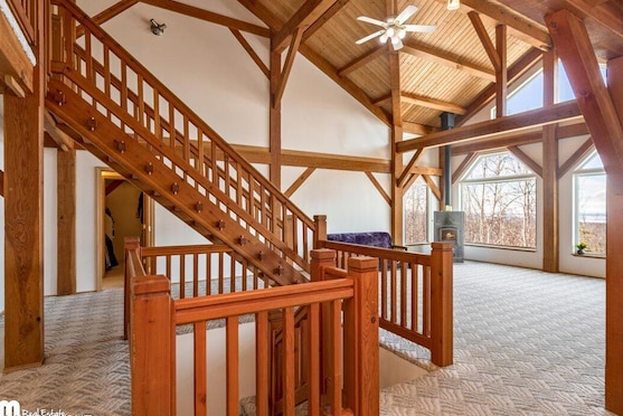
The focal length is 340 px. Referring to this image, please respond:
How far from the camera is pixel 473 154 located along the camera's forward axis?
8055 mm

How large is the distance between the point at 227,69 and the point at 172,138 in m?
3.18

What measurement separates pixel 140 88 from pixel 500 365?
4032mm

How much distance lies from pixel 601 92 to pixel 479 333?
2466 millimetres

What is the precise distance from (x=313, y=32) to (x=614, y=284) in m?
5.82

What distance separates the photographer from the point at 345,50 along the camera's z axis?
670 cm

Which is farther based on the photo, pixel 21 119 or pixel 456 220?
pixel 456 220

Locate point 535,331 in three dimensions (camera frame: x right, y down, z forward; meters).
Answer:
(2.30, 1.27, 3.38)

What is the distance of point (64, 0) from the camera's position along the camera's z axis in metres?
3.24

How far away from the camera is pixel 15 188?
247 centimetres

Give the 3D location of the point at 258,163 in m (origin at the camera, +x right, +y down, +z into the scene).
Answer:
(-0.97, -0.83, 6.36)

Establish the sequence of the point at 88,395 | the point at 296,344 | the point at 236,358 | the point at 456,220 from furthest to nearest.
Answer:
1. the point at 456,220
2. the point at 296,344
3. the point at 88,395
4. the point at 236,358

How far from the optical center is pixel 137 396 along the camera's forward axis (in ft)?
3.95

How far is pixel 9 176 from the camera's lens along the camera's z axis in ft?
8.07

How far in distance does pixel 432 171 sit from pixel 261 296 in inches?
309

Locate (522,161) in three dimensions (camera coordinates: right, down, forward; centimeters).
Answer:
(456, -100, 704)

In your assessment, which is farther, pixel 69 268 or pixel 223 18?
pixel 223 18

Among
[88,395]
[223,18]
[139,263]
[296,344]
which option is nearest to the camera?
[139,263]

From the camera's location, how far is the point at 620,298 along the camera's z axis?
1.95 m

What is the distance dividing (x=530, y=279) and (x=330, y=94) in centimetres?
530

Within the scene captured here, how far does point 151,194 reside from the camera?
11.6 ft

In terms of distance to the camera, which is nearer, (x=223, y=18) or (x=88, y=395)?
(x=88, y=395)

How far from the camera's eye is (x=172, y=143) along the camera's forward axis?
139 inches
